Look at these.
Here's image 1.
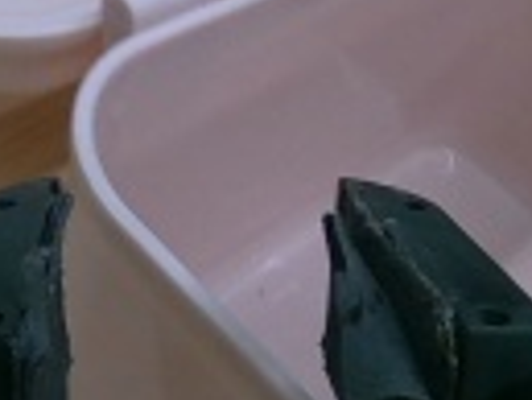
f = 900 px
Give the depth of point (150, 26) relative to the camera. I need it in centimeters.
approximately 15.3 centimetres
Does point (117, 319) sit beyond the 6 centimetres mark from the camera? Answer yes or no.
yes
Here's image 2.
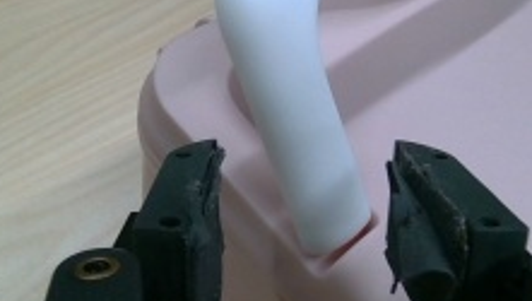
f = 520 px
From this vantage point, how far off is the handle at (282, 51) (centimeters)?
approximately 11.7 centimetres
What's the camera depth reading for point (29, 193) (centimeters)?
approximately 27.5 centimetres
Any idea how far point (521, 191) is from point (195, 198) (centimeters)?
approximately 12.8 centimetres
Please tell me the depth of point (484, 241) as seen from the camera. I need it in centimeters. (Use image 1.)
approximately 32.1 centimetres
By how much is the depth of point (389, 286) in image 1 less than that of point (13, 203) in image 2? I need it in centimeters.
17.5 centimetres
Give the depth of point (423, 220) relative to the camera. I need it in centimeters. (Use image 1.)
approximately 9.8 centimetres
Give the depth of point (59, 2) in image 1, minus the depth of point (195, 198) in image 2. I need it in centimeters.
10.7 centimetres
